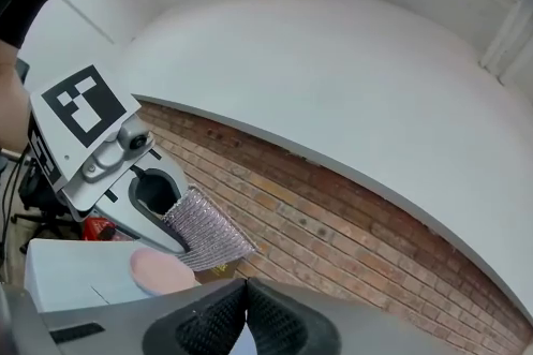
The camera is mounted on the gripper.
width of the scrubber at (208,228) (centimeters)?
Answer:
About 7.9 cm
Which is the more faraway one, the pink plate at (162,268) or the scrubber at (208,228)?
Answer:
The pink plate
